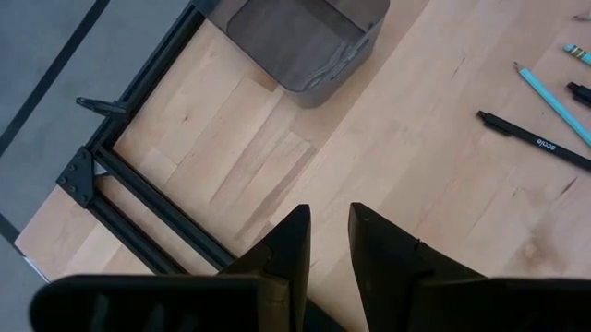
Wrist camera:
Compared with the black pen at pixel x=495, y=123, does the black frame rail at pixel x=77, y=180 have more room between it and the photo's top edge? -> yes
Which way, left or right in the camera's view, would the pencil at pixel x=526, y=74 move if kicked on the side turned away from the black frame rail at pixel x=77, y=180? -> left
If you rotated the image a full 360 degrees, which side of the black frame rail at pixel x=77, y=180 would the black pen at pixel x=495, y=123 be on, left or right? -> right
